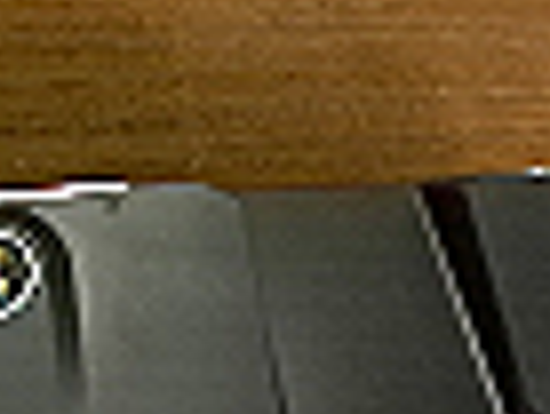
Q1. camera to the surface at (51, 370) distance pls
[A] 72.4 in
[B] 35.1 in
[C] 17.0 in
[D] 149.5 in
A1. C

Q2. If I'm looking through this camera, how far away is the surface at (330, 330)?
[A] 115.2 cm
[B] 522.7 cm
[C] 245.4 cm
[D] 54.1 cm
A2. D

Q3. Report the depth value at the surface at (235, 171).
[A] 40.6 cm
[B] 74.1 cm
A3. B

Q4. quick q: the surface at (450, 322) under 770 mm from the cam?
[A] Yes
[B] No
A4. A

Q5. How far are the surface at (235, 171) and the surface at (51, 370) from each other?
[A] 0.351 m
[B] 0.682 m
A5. A

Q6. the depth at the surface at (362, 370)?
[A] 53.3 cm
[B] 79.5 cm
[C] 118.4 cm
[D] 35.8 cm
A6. A

